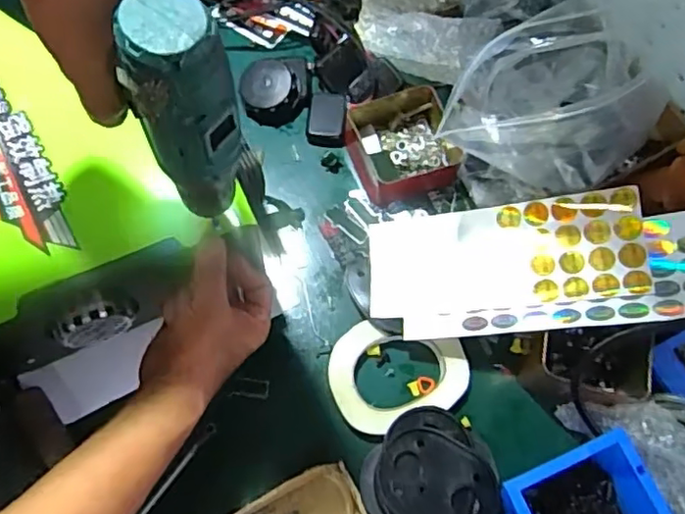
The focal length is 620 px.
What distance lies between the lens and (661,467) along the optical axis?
0.538 metres

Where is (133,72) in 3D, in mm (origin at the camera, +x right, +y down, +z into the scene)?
(-95, -84, 279)

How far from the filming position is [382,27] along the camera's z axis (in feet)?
2.261

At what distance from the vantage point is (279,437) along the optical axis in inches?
22.44

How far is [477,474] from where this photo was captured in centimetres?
54.2

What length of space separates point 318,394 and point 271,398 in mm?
44

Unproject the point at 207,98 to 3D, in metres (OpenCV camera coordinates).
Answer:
(-0.064, -0.075, 0.293)

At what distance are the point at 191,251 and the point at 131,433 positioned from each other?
14.1 cm

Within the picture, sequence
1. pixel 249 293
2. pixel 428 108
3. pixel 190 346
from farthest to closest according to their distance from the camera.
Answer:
pixel 428 108
pixel 249 293
pixel 190 346

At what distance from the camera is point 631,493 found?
20.08 inches

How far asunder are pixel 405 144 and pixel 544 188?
15.7 centimetres

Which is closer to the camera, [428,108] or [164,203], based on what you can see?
[164,203]

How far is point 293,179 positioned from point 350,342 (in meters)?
0.188

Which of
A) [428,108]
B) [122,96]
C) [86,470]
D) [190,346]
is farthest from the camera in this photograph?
[428,108]

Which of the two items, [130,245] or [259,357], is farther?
[259,357]

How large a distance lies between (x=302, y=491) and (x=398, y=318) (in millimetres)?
179

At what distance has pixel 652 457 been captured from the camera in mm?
535

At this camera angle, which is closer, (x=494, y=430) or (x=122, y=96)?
(x=122, y=96)

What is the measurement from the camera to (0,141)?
20.04 inches

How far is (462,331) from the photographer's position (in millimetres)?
567

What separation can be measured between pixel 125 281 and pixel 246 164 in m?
0.147

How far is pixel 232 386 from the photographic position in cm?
58.8

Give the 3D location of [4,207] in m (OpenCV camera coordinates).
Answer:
(-0.269, -0.039, 0.489)
